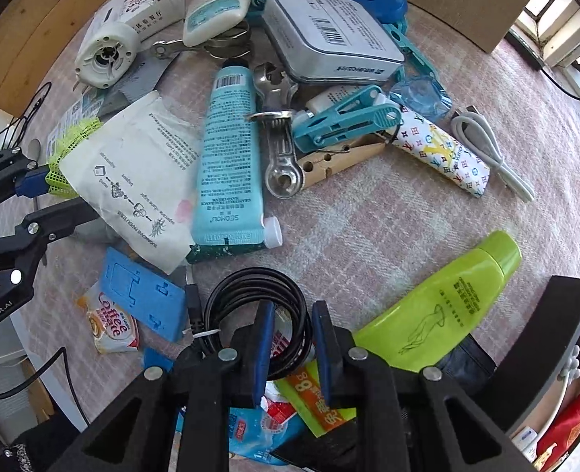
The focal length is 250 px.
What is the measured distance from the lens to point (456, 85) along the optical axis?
0.137 m

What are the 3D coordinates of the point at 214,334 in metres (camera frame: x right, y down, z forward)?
(-0.044, 0.057, 0.130)

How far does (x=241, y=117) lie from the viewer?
133mm

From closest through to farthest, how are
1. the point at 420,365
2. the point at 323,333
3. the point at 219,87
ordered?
1. the point at 323,333
2. the point at 420,365
3. the point at 219,87

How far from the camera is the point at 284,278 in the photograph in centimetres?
13.1

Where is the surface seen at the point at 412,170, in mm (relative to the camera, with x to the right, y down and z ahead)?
(78, -43, 142)

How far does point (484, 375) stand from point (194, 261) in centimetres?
23.3

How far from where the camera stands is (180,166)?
144 mm

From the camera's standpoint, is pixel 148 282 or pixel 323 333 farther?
pixel 148 282

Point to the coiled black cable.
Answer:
(227, 296)

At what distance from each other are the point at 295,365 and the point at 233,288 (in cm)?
5.4

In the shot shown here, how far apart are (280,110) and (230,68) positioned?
59 millimetres

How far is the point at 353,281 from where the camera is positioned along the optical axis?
0.146m

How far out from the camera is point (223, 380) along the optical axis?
0.214ft

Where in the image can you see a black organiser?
[552,336]

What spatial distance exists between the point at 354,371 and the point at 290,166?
10.1 centimetres

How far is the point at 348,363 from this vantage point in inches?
2.89

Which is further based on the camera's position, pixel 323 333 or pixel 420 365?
pixel 420 365

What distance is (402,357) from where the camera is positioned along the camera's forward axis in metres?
0.119

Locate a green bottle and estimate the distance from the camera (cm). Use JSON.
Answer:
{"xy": [444, 312], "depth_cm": 11.8}
